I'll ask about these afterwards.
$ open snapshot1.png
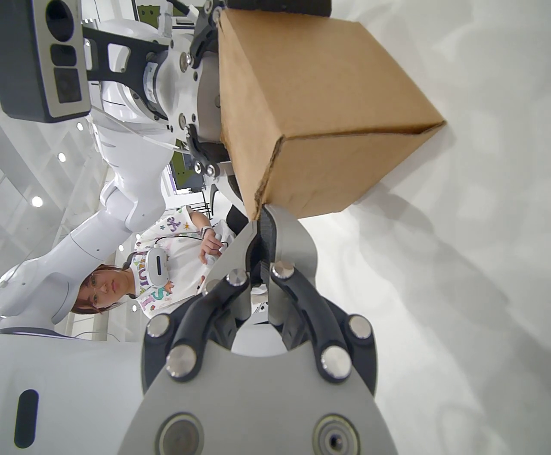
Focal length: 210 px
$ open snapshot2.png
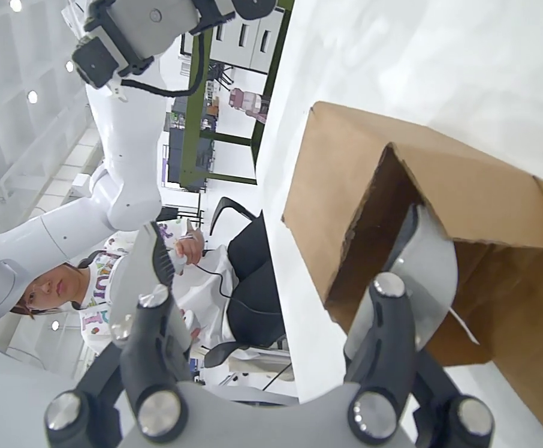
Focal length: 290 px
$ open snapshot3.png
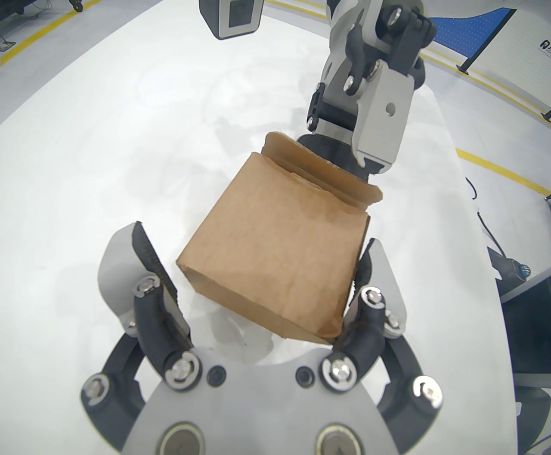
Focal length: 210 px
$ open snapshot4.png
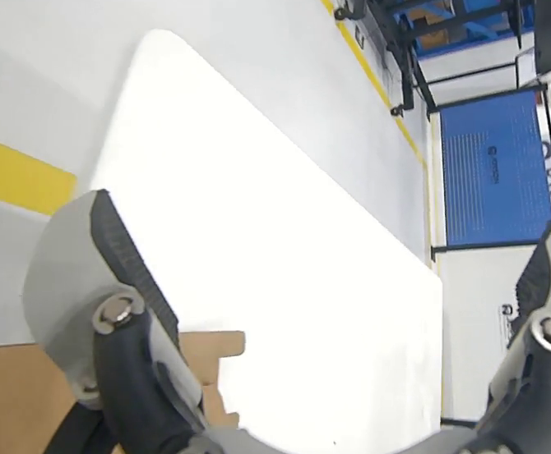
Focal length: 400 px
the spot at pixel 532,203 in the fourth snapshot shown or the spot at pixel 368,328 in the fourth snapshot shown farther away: spot at pixel 532,203 in the fourth snapshot shown
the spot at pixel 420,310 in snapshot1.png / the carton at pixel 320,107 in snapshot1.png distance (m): 0.127
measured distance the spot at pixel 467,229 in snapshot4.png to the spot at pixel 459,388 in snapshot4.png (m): 1.371
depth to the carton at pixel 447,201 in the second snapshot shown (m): 0.086
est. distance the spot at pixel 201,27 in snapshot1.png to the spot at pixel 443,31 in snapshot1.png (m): 0.118
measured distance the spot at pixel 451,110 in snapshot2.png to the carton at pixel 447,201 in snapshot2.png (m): 0.106
